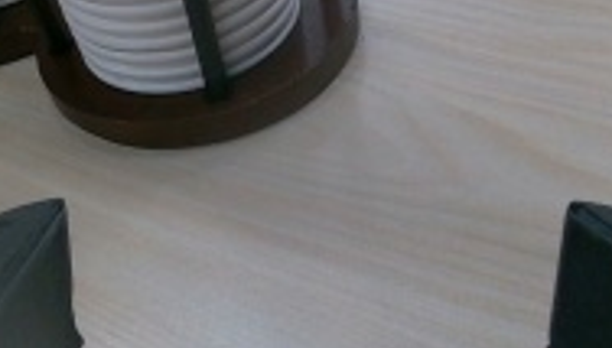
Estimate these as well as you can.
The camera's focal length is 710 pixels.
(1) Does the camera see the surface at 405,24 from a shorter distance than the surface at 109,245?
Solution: No
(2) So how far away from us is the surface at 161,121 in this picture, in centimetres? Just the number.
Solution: 19.9
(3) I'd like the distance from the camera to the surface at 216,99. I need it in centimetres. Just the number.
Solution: 20.0
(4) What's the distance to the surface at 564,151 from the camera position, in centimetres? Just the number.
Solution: 18.9
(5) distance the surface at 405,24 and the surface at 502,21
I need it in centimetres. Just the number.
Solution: 3.0
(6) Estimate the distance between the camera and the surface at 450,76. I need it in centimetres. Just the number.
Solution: 21.3
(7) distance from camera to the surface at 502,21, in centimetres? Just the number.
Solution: 22.8
